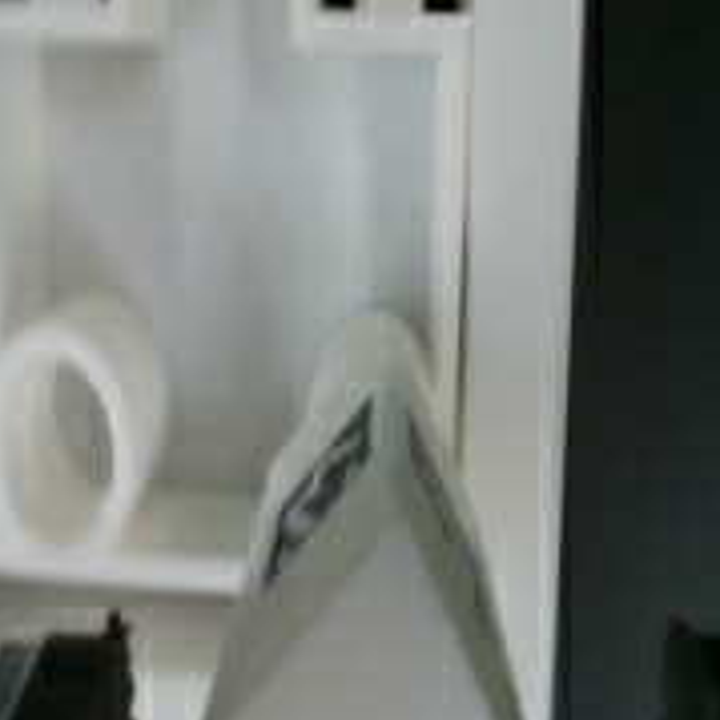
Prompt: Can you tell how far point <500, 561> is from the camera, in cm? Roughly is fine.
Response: Approximately 14 cm.

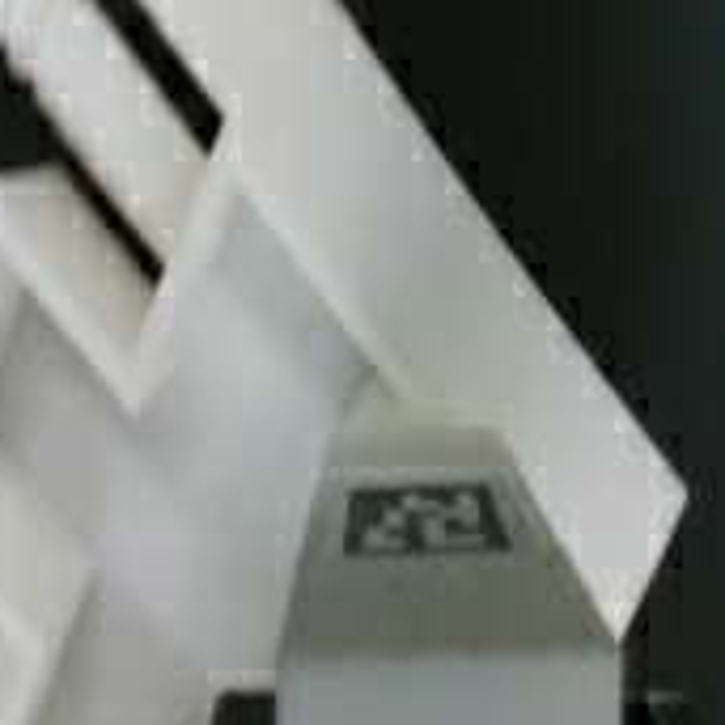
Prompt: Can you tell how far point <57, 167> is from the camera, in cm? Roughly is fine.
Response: Approximately 15 cm.

